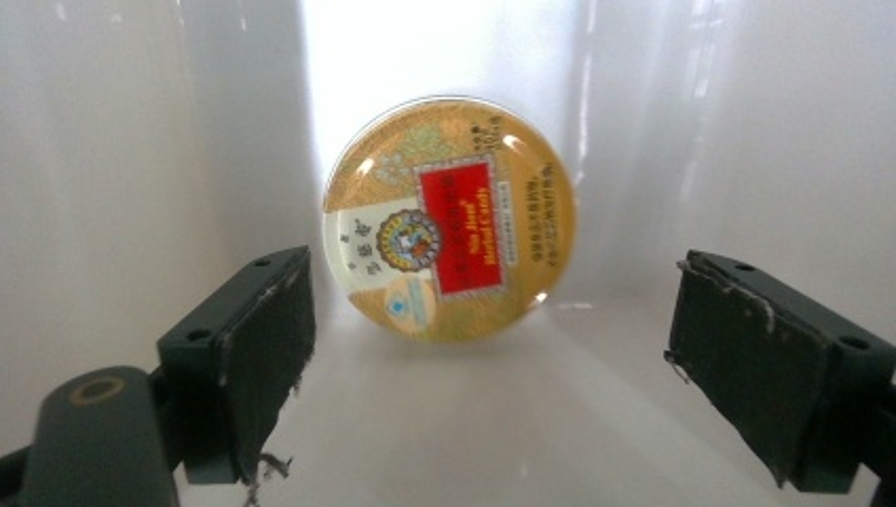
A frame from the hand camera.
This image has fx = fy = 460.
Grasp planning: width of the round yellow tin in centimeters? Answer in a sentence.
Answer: It's about 6.8 cm across.
